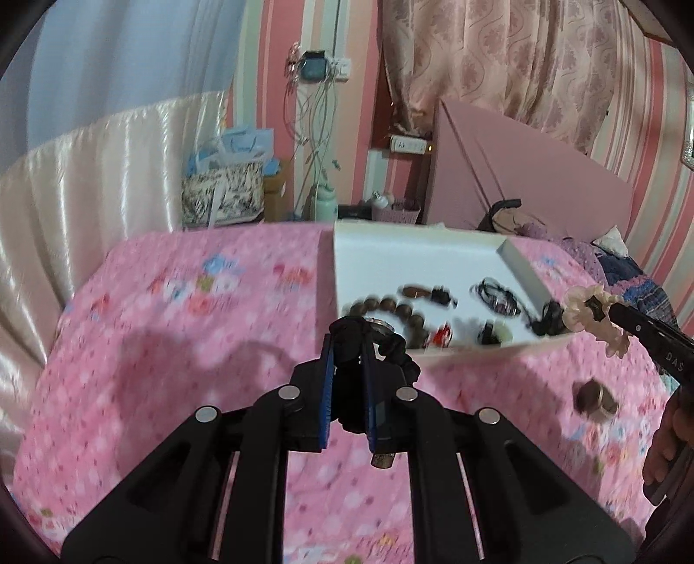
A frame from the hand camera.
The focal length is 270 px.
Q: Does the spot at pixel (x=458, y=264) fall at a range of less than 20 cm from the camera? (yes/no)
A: No
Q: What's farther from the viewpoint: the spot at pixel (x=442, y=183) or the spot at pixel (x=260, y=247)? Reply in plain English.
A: The more distant is the spot at pixel (x=442, y=183).
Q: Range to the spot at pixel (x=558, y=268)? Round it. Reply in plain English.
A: Close to 44 cm.
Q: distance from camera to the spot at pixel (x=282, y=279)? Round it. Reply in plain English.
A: 34 cm.
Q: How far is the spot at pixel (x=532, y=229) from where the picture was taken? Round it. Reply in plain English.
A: Its depth is about 87 cm.
